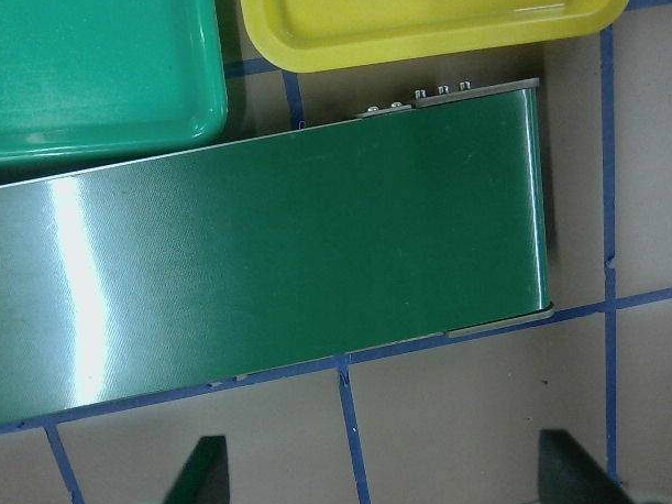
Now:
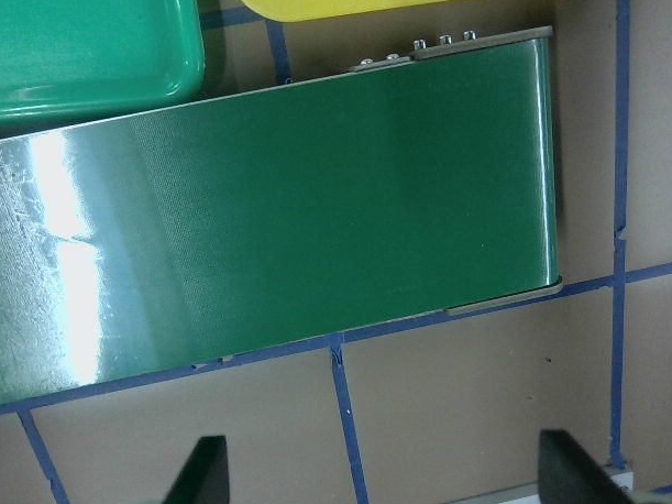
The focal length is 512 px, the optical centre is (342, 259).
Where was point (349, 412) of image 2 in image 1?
[355, 430]
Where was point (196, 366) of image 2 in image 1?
[212, 385]
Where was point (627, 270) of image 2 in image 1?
[618, 297]
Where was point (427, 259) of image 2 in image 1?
[427, 285]
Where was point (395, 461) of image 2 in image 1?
[399, 479]
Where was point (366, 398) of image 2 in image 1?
[372, 417]
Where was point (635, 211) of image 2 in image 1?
[623, 242]
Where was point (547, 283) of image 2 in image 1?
[539, 308]
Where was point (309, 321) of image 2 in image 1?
[319, 342]
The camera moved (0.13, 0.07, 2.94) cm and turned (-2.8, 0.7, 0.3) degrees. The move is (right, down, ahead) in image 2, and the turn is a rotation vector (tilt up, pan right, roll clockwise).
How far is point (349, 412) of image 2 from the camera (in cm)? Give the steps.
Match in image 1: (355, 430)
Lens distortion: small
Without the rotation = (355, 430) rotated by (2.8, -0.7, -0.3) degrees = (349, 403)
Disparity in y = 403 - 412 = -9 px, too small to triangulate
Depth ≈ 42.4 cm
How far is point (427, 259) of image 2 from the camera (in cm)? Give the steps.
Match in image 1: (427, 285)
Lens distortion: small
Without the rotation = (427, 285) rotated by (2.8, -0.7, -0.3) degrees = (421, 260)
Disparity in x = 421 - 427 = -6 px, too small to triangulate
Depth ≈ 31.2 cm
